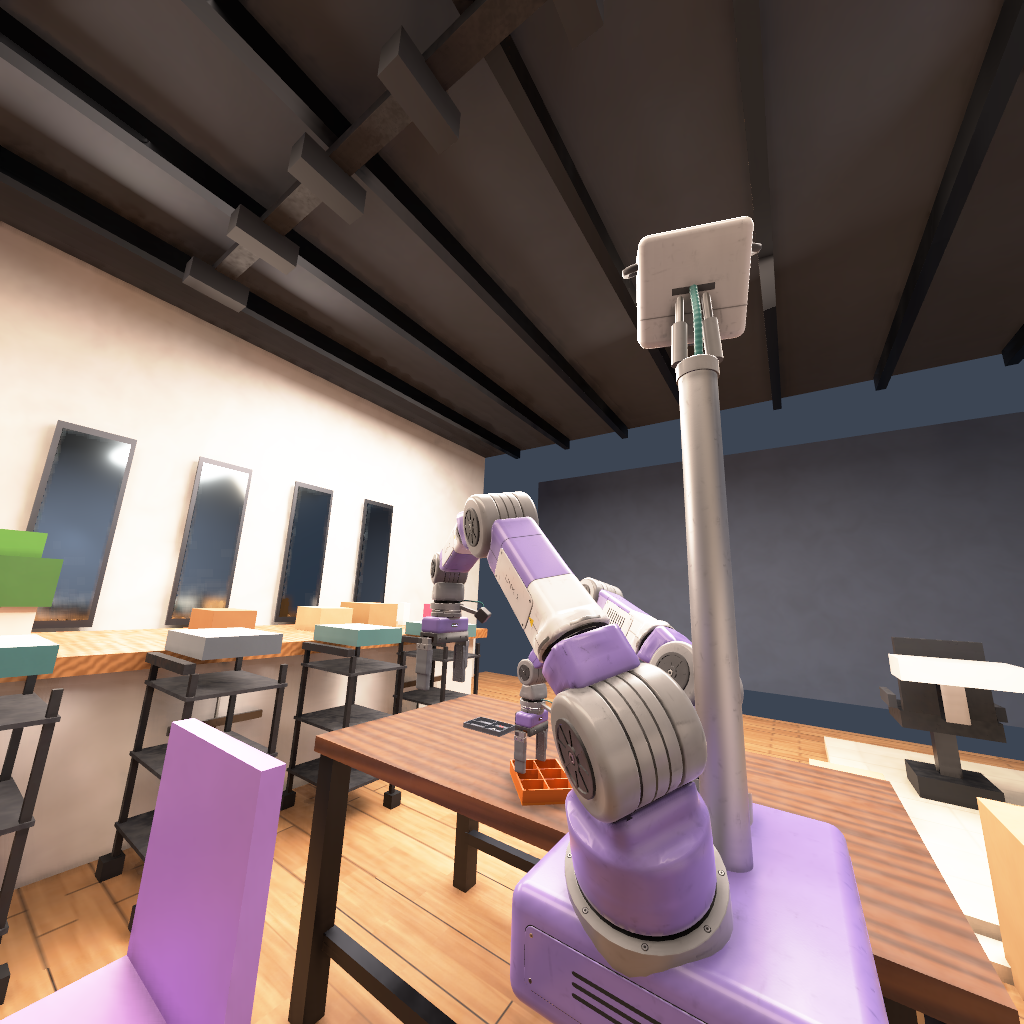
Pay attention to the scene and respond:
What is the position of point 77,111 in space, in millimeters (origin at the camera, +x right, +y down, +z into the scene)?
(-2212, -2039, 2064)

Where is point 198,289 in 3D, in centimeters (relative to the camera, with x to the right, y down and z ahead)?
(-213.0, -151.1, 275.4)

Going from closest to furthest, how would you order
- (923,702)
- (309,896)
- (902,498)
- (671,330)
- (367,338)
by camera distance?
(671,330)
(309,896)
(923,702)
(367,338)
(902,498)

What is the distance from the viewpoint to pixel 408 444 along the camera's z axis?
555.2 centimetres

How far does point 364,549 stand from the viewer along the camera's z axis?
473.8cm

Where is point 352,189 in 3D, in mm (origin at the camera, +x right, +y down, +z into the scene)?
(-832, -1682, 2115)

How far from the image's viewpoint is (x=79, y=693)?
5.932ft

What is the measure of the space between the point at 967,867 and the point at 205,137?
5162mm

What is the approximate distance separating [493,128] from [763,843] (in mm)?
2869

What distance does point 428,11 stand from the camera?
1.663 meters

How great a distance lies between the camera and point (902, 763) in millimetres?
3056

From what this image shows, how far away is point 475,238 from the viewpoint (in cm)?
270.9

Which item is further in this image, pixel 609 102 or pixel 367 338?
pixel 367 338

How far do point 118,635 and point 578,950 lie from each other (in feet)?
10.608

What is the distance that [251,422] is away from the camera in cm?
390.7

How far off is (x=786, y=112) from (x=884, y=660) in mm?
6199

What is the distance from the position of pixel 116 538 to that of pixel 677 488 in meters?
7.229

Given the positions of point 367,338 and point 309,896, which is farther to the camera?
point 367,338

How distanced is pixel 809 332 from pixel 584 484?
16.218 feet

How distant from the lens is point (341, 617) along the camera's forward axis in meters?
3.244

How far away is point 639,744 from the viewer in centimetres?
34.2

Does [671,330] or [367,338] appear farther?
[367,338]

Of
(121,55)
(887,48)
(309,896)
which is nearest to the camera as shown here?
(309,896)
